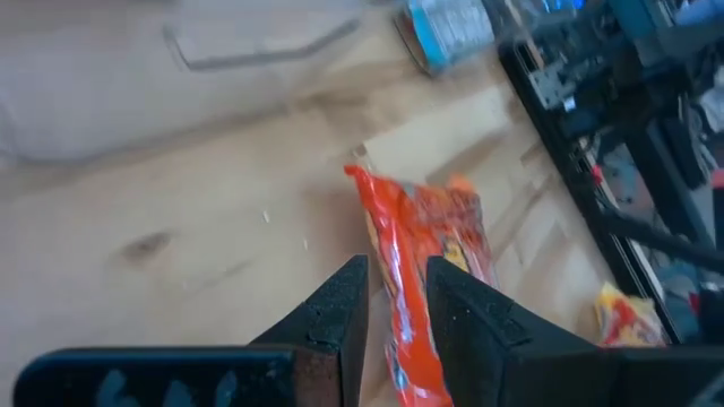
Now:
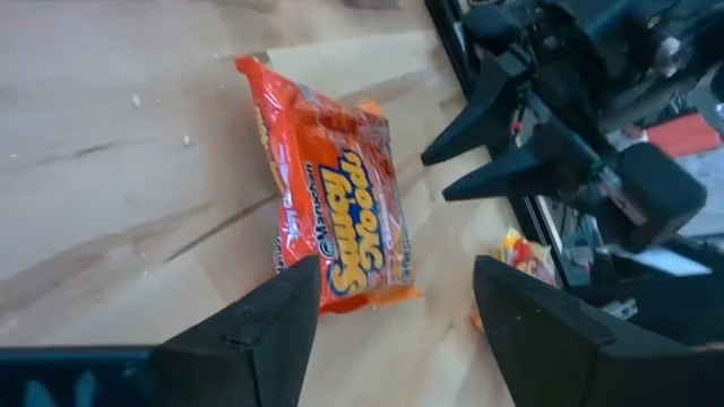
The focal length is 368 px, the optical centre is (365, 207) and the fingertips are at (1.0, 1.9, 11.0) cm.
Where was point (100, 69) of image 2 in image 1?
[235, 193]
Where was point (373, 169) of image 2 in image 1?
[472, 252]
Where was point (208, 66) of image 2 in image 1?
[318, 170]
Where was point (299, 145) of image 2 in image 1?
[408, 248]
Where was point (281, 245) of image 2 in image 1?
[396, 347]
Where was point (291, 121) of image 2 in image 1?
[399, 225]
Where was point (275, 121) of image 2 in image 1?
[385, 226]
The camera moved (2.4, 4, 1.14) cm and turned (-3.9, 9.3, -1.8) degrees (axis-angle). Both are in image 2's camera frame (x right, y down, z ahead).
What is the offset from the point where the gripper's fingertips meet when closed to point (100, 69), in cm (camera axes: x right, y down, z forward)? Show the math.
In image 1: (235, 193)
Lens distortion: small
Without the rotation = (235, 193) rotated by (3.9, -9.3, 1.8) degrees = (163, 160)
Shift in y = 160 − 69 = 91 px
Pixels from centre = 160 − 207 = -47 px
Depth = (focal length × move down − pixels from centre × move ahead) ÷ shift = (368 × 4 − (-47) × 1.14) ÷ 91 = (1472 − (-53.58)) ÷ 91 = 1525.58 ÷ 91 = 16.8 cm
Right of the camera ≈ -12.3 cm
Down from the camera ≈ -6.3 cm
From the fingertips = (right, down, depth) − fingertips = (-12.3, -6.3, 16.8) − (1.0, 1.9, 11.0) = (-13.3, -8.2, 5.8) cm
Is that point where the fingertips would close? no
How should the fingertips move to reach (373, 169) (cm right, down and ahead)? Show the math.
In image 1: (472, 252)
Lens distortion: small
Without the rotation = (472, 252) rotated by (3.9, -9.3, 1.8) degrees = (408, 228)
Shift in y = 228 − 169 = 59 px
Pixels from centre = 228 − 207 = 21 px
Depth = (focal length × move down − pixels from centre × move ahead) ÷ shift = (368 × 4 − 21 × 1.14) ÷ 59 = (1472 − 23.94) ÷ 59 = 1448.06 ÷ 59 = 24.5 cm
Right of the camera = (x − centre x) × depth ÷ focal length = (373 − 365) × 24.5 ÷ 368 = 0.5 cm
Down from the camera = (y − centre y) × depth ÷ focal length = (169 − 207) × 24.5 ÷ 368 = -2.5 cm
From the fingertips = (right, down, depth) − fingertips = (0.5, -2.5, 24.5) − (1.0, 1.9, 11.0) = (-0.5, -4.4, 13.5) cm
Is that point where the fingertips would close? no
